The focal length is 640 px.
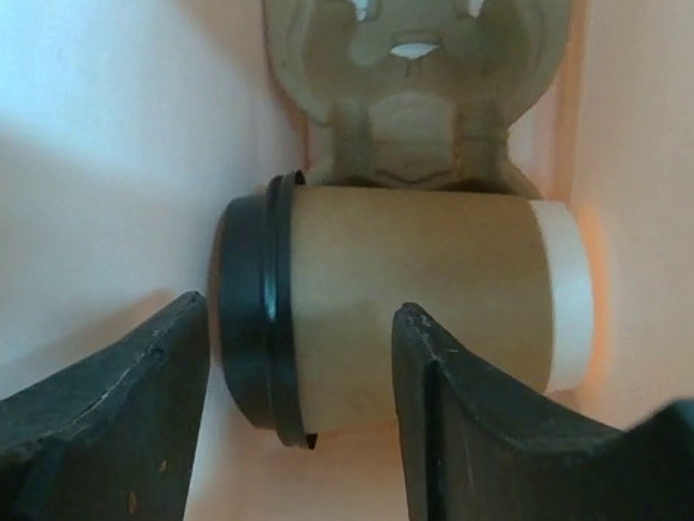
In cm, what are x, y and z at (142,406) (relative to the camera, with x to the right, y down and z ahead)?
(-3.0, 2.1, 9.3)

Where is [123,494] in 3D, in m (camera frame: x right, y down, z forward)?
(-0.029, 0.031, 0.084)

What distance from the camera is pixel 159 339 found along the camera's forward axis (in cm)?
11.3

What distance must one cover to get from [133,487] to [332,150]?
160 millimetres

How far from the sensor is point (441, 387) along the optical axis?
9.5 centimetres

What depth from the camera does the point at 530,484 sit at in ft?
0.15

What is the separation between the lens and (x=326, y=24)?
0.740ft

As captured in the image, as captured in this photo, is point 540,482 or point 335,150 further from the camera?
point 335,150

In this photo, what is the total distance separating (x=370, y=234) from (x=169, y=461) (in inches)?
3.55

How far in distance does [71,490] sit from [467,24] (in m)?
0.21

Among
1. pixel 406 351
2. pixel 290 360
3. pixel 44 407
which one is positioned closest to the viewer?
pixel 44 407

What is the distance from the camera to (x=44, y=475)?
6.1cm

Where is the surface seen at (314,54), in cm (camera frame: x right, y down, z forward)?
(-1.2, -7.4, 22.6)

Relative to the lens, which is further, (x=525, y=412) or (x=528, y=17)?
(x=528, y=17)

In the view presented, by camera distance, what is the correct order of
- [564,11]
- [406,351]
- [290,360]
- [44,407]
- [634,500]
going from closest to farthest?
[634,500]
[44,407]
[406,351]
[290,360]
[564,11]

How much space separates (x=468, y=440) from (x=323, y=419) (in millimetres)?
109

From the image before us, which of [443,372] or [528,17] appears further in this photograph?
[528,17]

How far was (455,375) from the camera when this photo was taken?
98mm

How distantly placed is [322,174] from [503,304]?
0.09 meters

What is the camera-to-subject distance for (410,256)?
0.583 ft

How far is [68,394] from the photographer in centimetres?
8.9

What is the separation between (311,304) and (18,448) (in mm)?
110

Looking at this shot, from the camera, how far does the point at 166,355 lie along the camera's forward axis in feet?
0.35
